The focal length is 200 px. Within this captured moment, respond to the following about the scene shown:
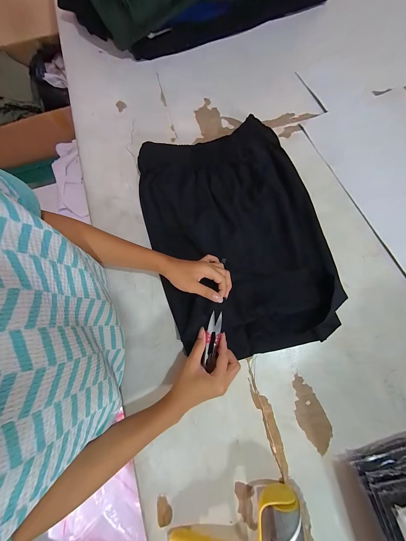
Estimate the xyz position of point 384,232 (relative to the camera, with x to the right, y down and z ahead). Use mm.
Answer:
(405, -84, 456)

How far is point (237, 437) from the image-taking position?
0.316 metres

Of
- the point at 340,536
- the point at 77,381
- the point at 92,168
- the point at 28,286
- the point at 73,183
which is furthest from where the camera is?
the point at 73,183

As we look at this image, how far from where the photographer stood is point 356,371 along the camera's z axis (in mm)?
341

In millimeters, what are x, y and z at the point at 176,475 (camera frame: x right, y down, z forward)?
(-40, 308, 306)

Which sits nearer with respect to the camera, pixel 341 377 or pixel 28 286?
pixel 28 286

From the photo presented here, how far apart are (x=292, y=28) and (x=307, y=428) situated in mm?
956

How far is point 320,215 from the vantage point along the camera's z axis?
401mm

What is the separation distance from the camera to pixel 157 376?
338 millimetres

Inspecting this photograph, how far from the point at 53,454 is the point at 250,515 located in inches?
12.14

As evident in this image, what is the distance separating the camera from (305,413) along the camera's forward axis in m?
0.327

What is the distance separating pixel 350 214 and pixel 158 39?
24.31 inches

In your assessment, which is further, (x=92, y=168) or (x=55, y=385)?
(x=92, y=168)

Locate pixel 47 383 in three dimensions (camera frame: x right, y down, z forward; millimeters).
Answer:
(-124, 90, 163)

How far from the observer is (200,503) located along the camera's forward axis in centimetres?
30.4

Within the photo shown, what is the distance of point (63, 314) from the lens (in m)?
0.191

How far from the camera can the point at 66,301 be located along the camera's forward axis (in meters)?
0.200

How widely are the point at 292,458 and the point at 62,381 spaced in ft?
1.150

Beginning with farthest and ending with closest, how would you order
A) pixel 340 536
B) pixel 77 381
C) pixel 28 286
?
1. pixel 340 536
2. pixel 77 381
3. pixel 28 286

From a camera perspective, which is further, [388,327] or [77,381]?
[388,327]

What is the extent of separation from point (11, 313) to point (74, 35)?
0.793m

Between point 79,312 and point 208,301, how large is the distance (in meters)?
0.186

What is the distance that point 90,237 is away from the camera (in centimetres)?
30.6
